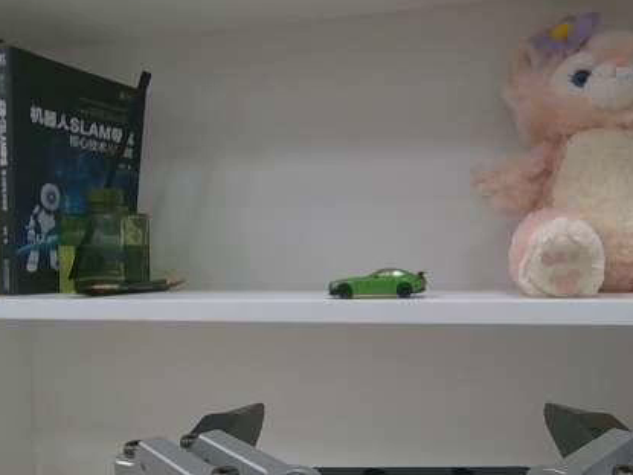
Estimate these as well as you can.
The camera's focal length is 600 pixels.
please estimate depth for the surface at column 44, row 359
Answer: about 86.5cm
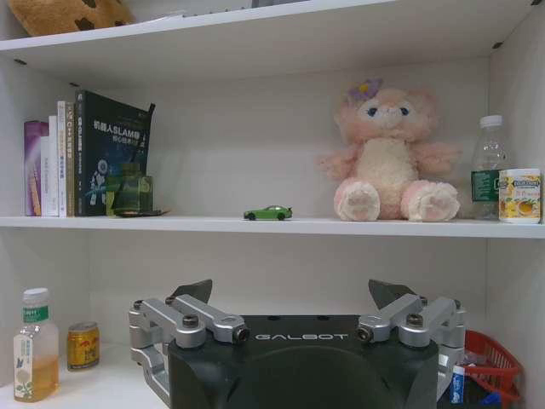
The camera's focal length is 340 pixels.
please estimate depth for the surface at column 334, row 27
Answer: about 56.0cm
